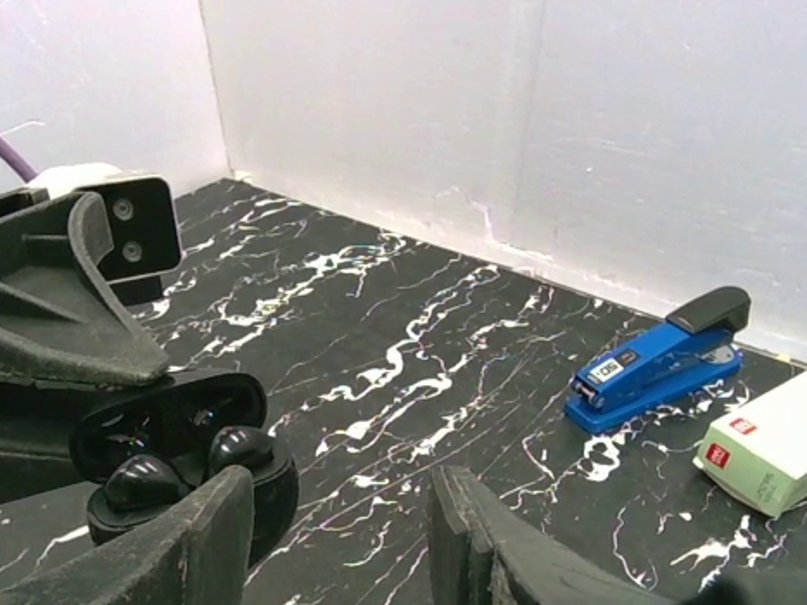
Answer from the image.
Using screen coordinates where y increases downward, is the dy needed to move a cursor from the tiny black earbud @ (246, 446) to the blue stapler negative or positive? Negative
Would the camera flash's light be weaker by the time it reached the tiny black earbud @ (246, 446) than at the blue stapler? No
After swapping the positions of the blue stapler and the tiny black earbud @ (246, 446) in an editor, which side of the tiny black earbud @ (246, 446) is the blue stapler on, right or left? Left
If a cloth is pulled across the picture starting from the right edge, which gets covered first: the blue stapler or the tiny black earbud @ (246, 446)? The blue stapler
In 'the blue stapler is ___ the camera than the tiny black earbud @ (246, 446)', which phrase, closer to or farther from, would make the sentence wrong? Closer to
Looking from the bottom of the picture upward, is the tiny black earbud @ (246, 446) seen earlier than the blue stapler? Yes
